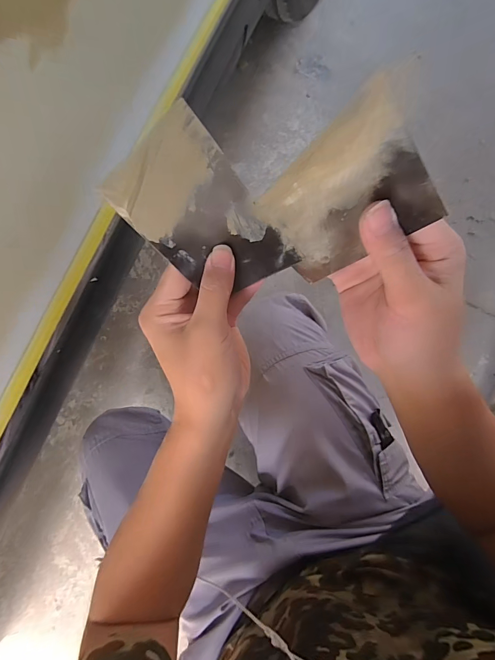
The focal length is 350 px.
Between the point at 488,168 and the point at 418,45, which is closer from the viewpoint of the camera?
the point at 488,168

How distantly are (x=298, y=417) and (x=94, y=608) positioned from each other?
0.278 metres

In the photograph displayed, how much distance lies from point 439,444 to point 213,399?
19.0cm

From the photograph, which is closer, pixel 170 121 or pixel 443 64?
pixel 170 121

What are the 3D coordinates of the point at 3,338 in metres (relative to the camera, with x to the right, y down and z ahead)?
(-0.229, 0.008, 0.328)

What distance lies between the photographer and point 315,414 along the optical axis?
44.7 cm

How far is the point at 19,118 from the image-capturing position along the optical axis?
9.58 inches

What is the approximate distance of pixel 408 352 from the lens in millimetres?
214

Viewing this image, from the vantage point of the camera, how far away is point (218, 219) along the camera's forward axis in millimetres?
240

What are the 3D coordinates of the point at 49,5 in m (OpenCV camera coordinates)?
(-0.129, -0.212, 0.228)

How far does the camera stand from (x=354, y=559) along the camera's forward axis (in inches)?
15.70

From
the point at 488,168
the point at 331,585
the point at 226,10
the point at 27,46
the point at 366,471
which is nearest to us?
the point at 27,46

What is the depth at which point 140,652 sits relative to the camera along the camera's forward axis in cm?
26.8

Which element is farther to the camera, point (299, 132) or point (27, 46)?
point (299, 132)

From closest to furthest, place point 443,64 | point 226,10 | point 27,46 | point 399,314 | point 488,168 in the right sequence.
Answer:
point 399,314 → point 27,46 → point 226,10 → point 488,168 → point 443,64

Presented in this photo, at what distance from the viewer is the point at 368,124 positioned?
0.160 m

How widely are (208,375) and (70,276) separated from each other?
24.3 cm

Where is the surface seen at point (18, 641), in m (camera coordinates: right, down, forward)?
(-0.481, 0.654, 0.733)

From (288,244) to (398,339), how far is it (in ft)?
0.332

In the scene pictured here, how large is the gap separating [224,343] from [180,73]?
1.326ft

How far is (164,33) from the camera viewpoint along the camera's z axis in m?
0.425

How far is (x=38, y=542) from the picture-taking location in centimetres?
75.6

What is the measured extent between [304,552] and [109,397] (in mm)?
568
